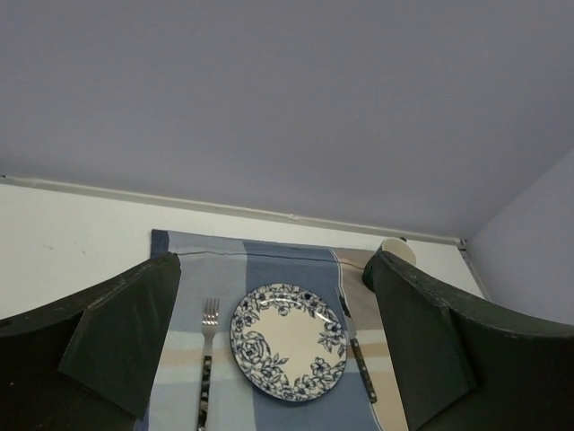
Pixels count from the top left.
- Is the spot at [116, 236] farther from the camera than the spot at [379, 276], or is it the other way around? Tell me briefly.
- The spot at [116, 236].
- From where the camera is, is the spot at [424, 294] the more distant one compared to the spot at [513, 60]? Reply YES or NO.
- NO
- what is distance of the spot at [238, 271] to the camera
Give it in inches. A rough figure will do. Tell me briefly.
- Roughly 27 inches from the viewpoint.
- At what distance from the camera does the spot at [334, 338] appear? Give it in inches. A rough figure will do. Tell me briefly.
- About 26 inches from the camera.
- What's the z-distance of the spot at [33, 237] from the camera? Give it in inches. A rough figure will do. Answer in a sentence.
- It's 23 inches away.
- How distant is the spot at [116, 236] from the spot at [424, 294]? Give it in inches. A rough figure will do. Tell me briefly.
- About 26 inches apart.
